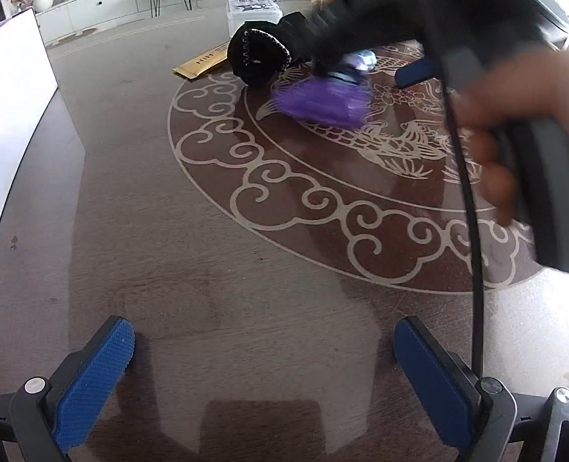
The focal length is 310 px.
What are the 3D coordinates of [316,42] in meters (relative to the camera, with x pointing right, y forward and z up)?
(0.019, 0.147, 0.103)

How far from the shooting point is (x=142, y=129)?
0.185 metres

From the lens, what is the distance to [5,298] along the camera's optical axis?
108 millimetres

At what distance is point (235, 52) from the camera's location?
0.179 meters

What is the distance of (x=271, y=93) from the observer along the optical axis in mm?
214

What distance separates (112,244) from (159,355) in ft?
0.199

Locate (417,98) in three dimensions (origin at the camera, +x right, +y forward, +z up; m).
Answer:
(0.114, 0.227, 0.110)

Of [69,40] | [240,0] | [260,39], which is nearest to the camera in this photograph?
[260,39]

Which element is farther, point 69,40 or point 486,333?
point 69,40

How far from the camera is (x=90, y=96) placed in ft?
0.716

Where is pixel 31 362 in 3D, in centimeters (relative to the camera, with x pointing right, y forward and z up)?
(-10.9, 9.3, -5.9)

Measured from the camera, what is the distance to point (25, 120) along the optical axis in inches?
6.81

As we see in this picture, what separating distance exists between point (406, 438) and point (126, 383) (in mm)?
108

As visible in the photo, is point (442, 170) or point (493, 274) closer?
point (493, 274)

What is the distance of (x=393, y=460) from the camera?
8.5 cm

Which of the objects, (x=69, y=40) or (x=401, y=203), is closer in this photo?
(x=401, y=203)

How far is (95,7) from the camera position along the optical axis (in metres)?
1.673

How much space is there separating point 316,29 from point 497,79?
0.318ft

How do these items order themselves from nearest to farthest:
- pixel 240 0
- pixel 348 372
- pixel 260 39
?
pixel 348 372 < pixel 260 39 < pixel 240 0

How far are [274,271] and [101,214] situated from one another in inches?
3.76

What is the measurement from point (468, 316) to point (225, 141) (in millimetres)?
161

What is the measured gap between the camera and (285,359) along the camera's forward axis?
0.108 metres

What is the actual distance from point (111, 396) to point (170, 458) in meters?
0.032
